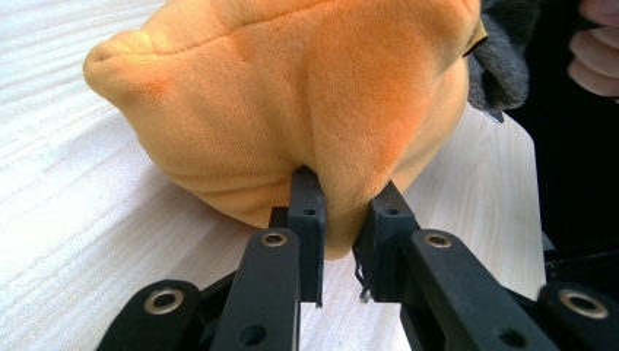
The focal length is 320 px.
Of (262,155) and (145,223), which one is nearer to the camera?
(262,155)

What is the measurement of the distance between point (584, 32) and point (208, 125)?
0.646ft

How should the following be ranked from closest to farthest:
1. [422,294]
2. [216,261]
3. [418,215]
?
[422,294] → [216,261] → [418,215]

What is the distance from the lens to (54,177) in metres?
0.128

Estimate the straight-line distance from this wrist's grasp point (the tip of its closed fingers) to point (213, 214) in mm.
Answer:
66

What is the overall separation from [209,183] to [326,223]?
0.046 metres

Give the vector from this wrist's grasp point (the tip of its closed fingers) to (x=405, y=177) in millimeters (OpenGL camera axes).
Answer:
(27, 7, -7)

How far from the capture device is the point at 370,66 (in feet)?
0.247

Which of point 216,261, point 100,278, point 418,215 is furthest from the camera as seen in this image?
point 418,215

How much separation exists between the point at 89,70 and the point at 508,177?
328 millimetres

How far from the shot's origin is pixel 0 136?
0.420 feet

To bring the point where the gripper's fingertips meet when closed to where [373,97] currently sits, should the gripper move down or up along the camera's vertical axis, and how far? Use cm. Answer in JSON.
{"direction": "up", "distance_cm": 2.7}

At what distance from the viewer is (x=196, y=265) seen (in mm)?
132

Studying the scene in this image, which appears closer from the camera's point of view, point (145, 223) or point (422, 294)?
point (422, 294)

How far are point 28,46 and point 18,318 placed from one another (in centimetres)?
13.4

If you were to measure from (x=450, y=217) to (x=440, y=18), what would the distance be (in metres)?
0.182

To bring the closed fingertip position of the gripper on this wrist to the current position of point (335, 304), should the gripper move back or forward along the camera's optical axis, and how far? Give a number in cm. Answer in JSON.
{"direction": "forward", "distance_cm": 3.4}

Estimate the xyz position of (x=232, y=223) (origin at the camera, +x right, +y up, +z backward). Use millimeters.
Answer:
(-36, -22, -150)

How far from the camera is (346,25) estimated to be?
0.075 m

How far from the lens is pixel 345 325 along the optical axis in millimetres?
144

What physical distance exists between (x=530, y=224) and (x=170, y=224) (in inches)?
10.94

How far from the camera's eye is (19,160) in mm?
126

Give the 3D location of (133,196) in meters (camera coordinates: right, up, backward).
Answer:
(-0.076, -0.009, -0.137)

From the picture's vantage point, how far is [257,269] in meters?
0.061

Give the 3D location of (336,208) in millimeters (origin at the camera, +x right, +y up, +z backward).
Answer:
(7, -9, -88)

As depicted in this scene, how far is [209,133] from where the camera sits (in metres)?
0.095

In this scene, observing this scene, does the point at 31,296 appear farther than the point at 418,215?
No
